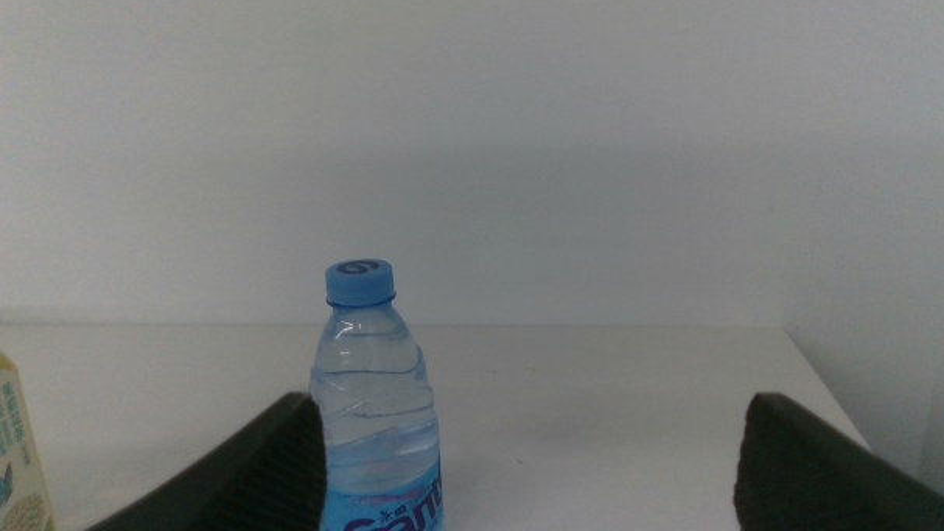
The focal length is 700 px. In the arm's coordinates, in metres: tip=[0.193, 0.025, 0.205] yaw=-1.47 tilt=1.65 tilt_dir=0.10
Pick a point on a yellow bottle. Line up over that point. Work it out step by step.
Yellow bottle: at (25, 505)
Spot straight below the gripper: below the image
Offset right in the image ~ -0.243 m
Offset up in the image ~ 0.191 m
Image right, in the arm's axes = (cos(yaw), sin(yaw)) = (cos(-1.47), sin(-1.47)) = (0.101, -0.995)
Image up, in the arm's axes = (-sin(yaw), cos(yaw)) = (0.995, 0.101)
Move = offset right * image right + offset up * image up = -0.243 * (0.101, -0.995) + 0.191 * (0.995, 0.101) = (0.166, 0.261) m
New position = tip + move = (0.193, 0.025) + (0.166, 0.261) = (0.359, 0.286) m
Length of the move = sqrt(0.166**2 + 0.261**2) = 0.309 m
Lined up before the move (within 0.02 m)? 0.309 >= 0.02, so no
